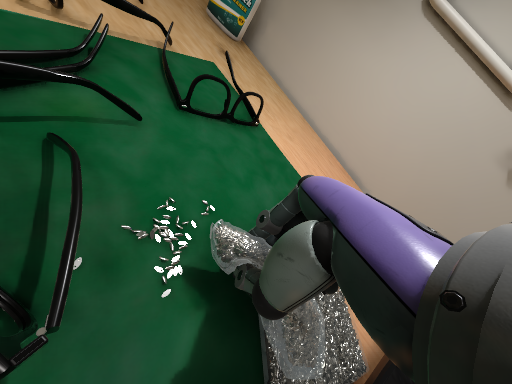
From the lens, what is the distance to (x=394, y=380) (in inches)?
8.87

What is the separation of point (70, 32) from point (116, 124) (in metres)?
0.125

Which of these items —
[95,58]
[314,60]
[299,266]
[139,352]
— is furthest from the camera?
[314,60]

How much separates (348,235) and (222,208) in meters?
0.151

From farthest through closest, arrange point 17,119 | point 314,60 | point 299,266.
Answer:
1. point 314,60
2. point 17,119
3. point 299,266

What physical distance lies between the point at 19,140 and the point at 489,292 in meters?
0.231

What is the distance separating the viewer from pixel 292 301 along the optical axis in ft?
0.283

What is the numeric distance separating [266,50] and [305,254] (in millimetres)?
634

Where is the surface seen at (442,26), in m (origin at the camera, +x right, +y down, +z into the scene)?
(0.347, -0.308, 0.352)

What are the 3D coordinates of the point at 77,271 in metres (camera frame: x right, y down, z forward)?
(-0.108, 0.048, 0.114)

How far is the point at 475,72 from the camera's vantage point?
1.142ft

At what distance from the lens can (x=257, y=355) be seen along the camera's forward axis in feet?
0.491

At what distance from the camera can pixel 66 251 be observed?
8.2 cm

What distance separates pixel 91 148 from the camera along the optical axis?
0.504 ft

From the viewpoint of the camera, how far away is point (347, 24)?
1.396 ft

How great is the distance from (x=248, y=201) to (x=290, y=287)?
0.152 metres

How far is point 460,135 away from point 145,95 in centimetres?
56.9

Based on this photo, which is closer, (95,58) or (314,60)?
(95,58)

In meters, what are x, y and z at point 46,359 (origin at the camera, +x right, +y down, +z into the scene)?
(-0.103, 0.082, 0.093)

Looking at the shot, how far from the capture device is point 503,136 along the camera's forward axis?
0.355 meters

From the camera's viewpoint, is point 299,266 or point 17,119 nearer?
point 299,266

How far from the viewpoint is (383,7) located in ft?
1.265

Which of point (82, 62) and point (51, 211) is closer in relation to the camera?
point (51, 211)
